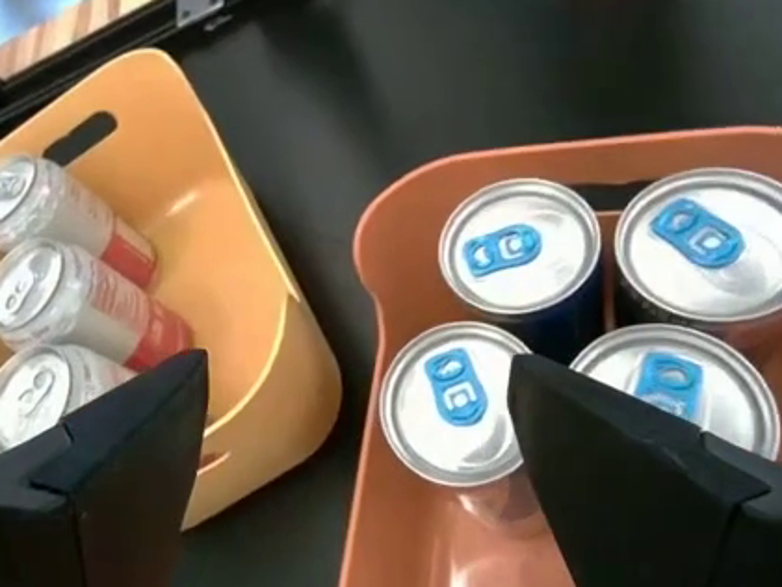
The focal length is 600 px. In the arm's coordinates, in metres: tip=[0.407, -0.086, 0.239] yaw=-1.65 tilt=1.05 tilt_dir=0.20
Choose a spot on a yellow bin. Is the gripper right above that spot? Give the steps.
Yellow bin: at (246, 257)
Going straight down, the gripper lands at: (536, 579)
Error right in the image ≈ -0.146 m
Error up in the image ≈ 0.210 m
Image right, in the arm's axes = (cos(yaw), sin(yaw)) = (cos(-1.65), sin(-1.65)) = (-0.079, -0.997)
Image up, in the arm's axes = (-sin(yaw), cos(yaw)) = (0.997, -0.079)
Move = error right · image right + error up · image up = -0.146 · (-0.079, -0.997) + 0.210 · (0.997, -0.079) = (0.221, 0.129) m
Goal = tip + move = (0.407, -0.086) + (0.221, 0.129) = (0.628, 0.043) m
Length of the move = √(0.221² + 0.129²) = 0.256 m
Lined up (within 0.02 m)? 0.256 ≥ 0.02, so no
